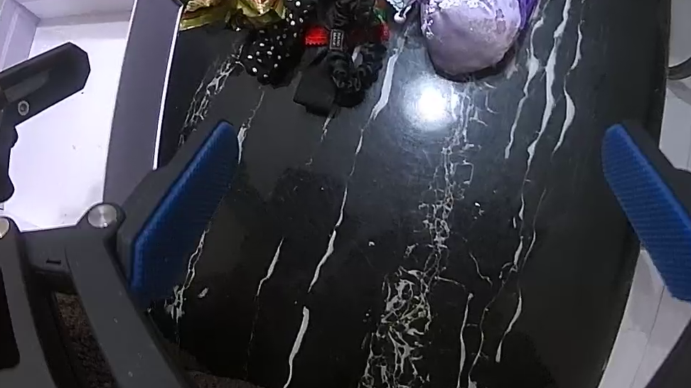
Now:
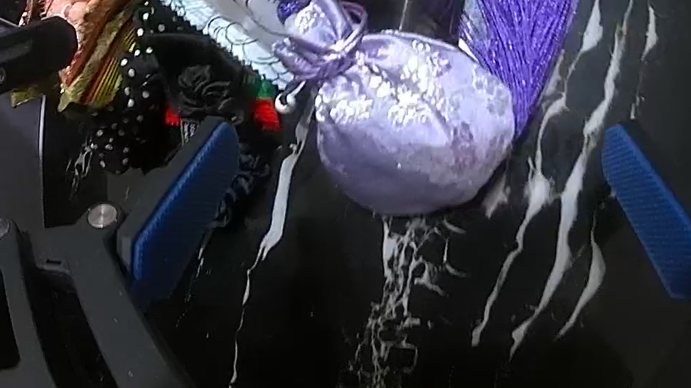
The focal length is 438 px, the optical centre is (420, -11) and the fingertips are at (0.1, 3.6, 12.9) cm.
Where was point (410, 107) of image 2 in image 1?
[475, 2]
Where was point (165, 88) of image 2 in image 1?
[317, 14]
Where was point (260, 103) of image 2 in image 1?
[381, 21]
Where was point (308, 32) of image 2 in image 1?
out of view
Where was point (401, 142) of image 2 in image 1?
[473, 16]
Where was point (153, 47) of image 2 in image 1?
out of view
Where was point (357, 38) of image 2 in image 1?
out of view
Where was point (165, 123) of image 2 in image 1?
[305, 44]
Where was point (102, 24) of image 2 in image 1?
out of view
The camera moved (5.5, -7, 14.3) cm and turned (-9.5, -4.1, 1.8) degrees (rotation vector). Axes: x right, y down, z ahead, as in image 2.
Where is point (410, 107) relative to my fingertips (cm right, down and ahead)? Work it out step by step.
In image 1: (475, 2)
Lens distortion: small
With the camera's turn undone = (475, 2) rotated by (9.5, 4.1, -1.8) degrees = (507, -74)
Disparity in y = -74 − 107 = -181 px
Pixels from centre = -74 − (-11) = -63 px
Depth = (focal length × move down − pixels from centre × move ahead) ÷ disparity = (438 × (-7) − (-63) × 14.3) ÷ (-181) = (-3066 − (-900.9)) ÷ (-181) = -2165.1 ÷ (-181) = 12.0 cm
Right of the camera = (x − centre x) × depth ÷ focal length = (410 − 420) × 12.0 ÷ 438 = -0.3 cm
Down from the camera = (y − centre y) × depth ÷ focal length = (107 − (-11)) × 12.0 ÷ 438 = 3.2 cm
Offset = (right, down, depth) − fingertips = (-0.3, 3.2, 12.0) − (0.1, 3.6, 12.9) = (-0.4, -0.4, -0.9) cm
Would closing now pinch that exact spot? yes
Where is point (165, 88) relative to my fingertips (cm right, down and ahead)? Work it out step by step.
In image 1: (317, 14)
Lens distortion: too large to triangulate
Depth by eye ≈ 15.3 cm
Right of the camera ≈ -10.4 cm
Down from the camera ≈ 4.0 cm
Offset = (right, down, depth) − fingertips = (-10.4, 4.0, 15.3) − (0.1, 3.6, 12.9) = (-10.5, 0.4, 2.4) cm
Would closing now pinch that exact spot? no
